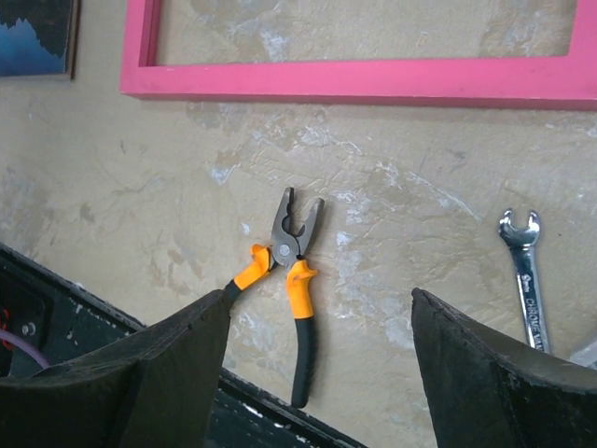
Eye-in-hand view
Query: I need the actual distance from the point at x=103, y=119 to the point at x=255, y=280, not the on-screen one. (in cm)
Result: 22.1 cm
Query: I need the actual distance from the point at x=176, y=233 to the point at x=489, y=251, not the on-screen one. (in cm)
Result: 23.3 cm
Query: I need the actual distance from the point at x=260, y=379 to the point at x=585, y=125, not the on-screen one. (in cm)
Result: 25.5 cm
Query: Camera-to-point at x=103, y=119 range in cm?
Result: 37.6 cm
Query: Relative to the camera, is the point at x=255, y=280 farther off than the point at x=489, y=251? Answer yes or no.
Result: yes
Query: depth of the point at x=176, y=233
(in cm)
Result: 33.2 cm
